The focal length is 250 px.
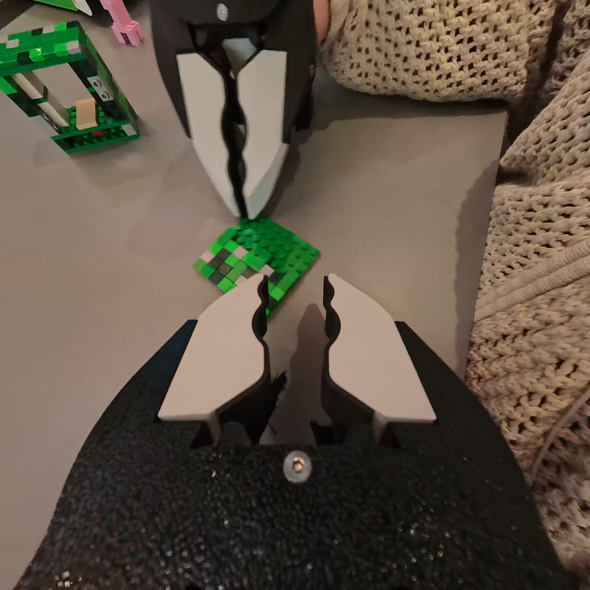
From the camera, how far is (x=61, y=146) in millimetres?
214

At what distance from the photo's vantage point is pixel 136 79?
0.255m

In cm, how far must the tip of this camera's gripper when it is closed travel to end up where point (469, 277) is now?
12.3

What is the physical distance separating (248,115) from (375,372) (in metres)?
0.157

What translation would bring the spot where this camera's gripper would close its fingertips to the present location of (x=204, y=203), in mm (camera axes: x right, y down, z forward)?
(-73, -65, 55)

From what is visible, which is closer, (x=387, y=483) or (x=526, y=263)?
(x=387, y=483)

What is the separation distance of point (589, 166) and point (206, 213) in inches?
9.06

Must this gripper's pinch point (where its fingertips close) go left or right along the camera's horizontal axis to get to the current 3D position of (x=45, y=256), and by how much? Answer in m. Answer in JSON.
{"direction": "left", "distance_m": 0.187}

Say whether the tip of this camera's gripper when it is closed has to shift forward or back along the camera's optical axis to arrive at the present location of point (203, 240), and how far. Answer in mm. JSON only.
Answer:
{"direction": "forward", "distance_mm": 43}

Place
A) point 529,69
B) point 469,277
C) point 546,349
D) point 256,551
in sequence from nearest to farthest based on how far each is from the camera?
point 256,551 → point 546,349 → point 469,277 → point 529,69

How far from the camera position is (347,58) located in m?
0.200

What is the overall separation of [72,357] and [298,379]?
14.5 cm

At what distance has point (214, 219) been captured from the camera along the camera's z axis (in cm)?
19.3

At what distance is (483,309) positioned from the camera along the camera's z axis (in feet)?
0.519

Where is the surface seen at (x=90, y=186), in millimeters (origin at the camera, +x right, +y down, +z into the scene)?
(-172, -92, 208)

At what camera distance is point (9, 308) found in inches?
6.75

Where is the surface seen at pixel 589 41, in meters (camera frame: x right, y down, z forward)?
(0.199, -0.171, 0.167)

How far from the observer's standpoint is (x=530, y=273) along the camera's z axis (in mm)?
135

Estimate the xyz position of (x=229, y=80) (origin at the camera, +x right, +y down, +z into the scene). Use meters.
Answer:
(-0.038, -0.126, 0.145)

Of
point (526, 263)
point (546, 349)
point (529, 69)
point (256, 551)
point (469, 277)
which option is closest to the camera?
point (256, 551)

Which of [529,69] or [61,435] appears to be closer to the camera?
[61,435]

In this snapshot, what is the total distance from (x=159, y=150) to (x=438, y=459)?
0.278m

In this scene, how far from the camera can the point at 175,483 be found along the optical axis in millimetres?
47

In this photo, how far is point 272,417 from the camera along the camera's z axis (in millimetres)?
144

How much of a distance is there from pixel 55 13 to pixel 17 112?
7.03 inches

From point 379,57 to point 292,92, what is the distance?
11.7 cm

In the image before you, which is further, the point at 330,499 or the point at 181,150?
the point at 181,150
